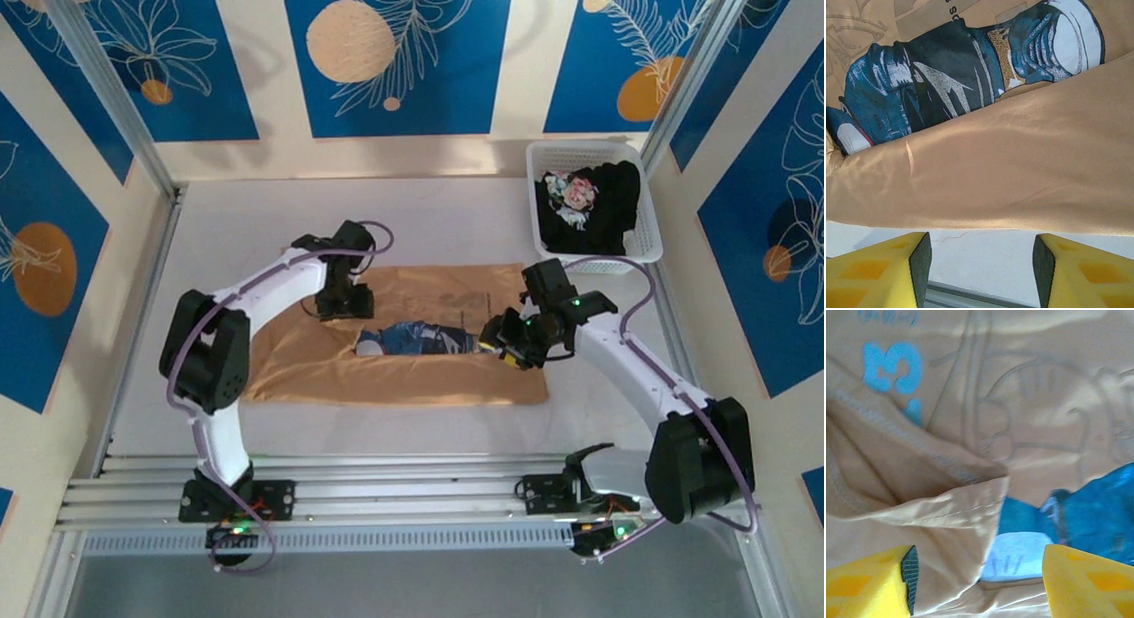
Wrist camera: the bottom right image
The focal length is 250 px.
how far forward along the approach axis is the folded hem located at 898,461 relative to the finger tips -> About 5 centimeters, forward only.
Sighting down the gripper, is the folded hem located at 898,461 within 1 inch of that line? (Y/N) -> N.
